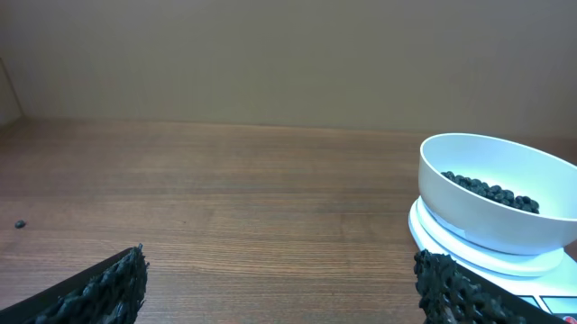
Homework: in the wrist camera image, how far above or below the gripper axis is the scale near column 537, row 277 in millimeters? 147 mm down.
Along the direction of approach, how far does the scale lie ahead of the tips in millimeters? Approx. 129 mm.
How far forward until the jaws are level with the round white smooth-sided bowl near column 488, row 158 in millimeters? 264 mm more.
can u tell if the scale is left or right of gripper It's right for the scale.
